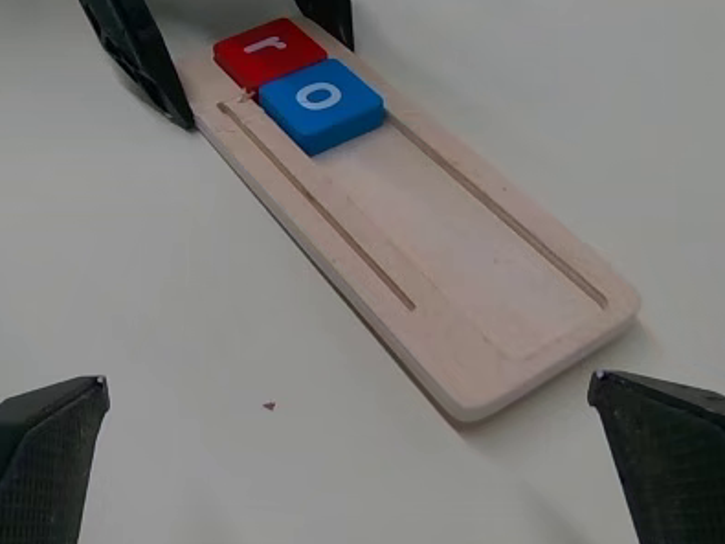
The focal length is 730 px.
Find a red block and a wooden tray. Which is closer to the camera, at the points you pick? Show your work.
Red block: pixel (274, 50), depth ~ 25.0 cm
Wooden tray: pixel (478, 289), depth ~ 18.7 cm
Compare the depths: 18.7 < 25.0
Closer to the camera: wooden tray
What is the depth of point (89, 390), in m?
0.100
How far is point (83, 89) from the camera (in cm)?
26.1
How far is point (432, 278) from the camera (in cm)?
19.0
